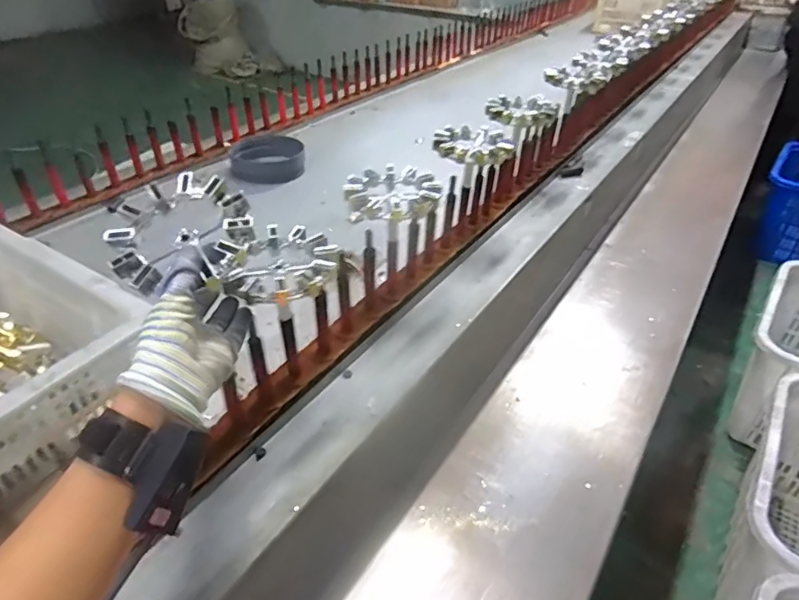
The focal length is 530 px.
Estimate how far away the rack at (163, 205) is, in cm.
47.7
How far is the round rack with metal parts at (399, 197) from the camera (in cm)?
71.2
